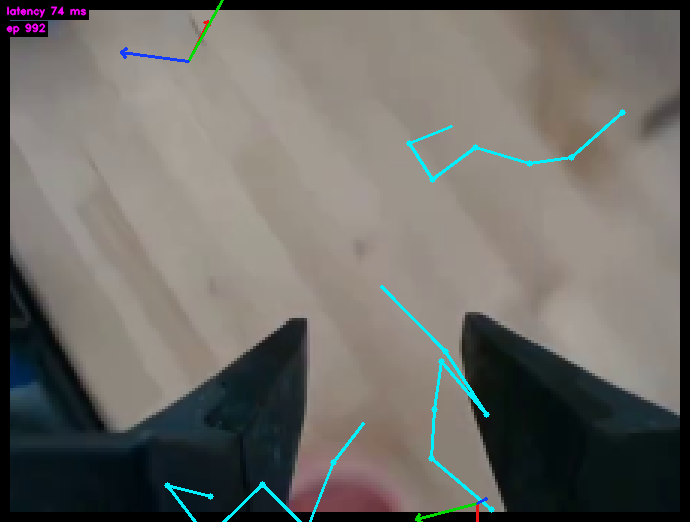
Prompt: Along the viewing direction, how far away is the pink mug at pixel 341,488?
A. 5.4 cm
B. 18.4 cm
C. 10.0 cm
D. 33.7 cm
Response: D

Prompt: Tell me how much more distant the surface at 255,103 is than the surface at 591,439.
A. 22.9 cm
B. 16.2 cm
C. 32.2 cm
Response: C

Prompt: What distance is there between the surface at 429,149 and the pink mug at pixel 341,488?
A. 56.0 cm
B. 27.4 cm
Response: B

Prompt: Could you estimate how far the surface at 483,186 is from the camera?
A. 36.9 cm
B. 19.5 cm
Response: A

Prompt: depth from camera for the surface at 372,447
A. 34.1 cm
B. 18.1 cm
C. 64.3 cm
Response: A

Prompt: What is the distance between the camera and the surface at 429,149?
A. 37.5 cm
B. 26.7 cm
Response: A

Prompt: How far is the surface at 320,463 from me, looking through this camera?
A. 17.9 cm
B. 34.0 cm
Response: B

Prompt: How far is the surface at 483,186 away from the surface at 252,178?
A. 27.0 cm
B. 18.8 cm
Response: B

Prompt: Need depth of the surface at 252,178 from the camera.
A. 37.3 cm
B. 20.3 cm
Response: A

